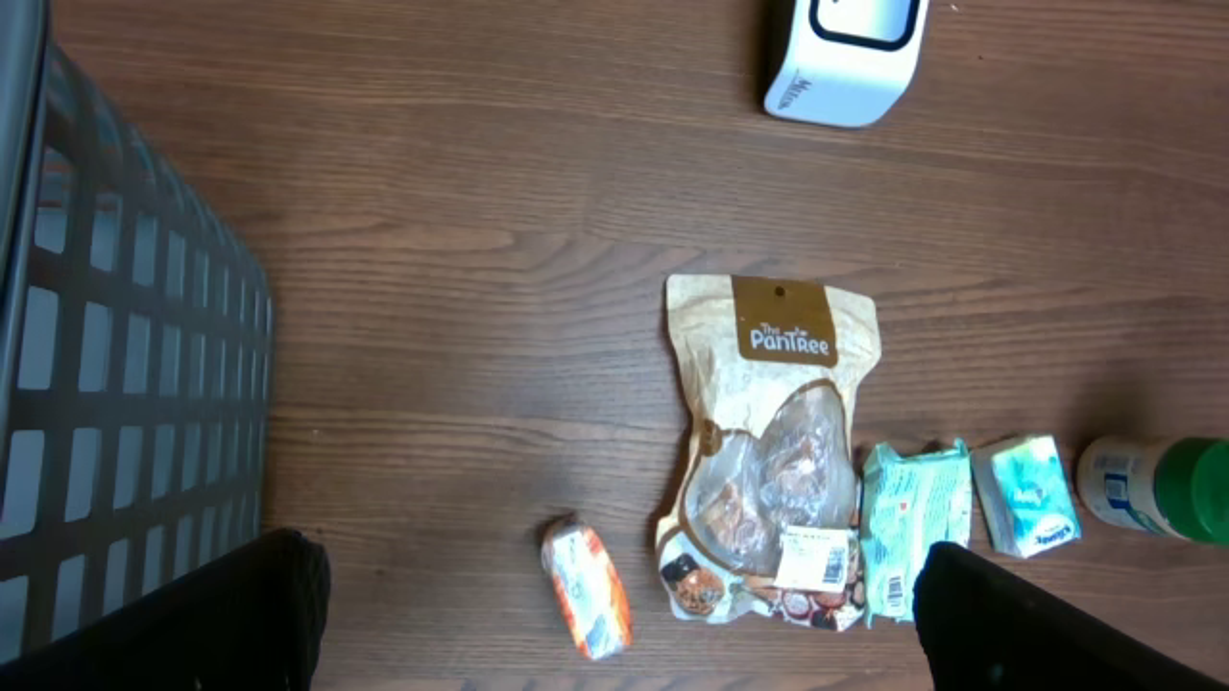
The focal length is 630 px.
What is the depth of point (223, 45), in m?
0.404
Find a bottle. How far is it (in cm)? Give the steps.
Position in the image: (1149, 482)
Opposite edges: (1153, 442), (1153, 532)
Size in the image = 532 - 442 = 90 px
True size ≈ 5.8 cm
Distance = focal length · true size / size in the image = 630 · 5.8 / 90 = 40.6 cm
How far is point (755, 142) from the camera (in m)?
0.451
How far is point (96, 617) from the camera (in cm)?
18.3
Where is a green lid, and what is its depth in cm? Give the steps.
Position in the image: (1193, 473)
Opposite edges: (1191, 438), (1191, 538)
Size in the image = 538 - 438 = 100 px
True size ≈ 6.1 cm
Distance = focal length · true size / size in the image = 630 · 6.1 / 100 = 38.4 cm
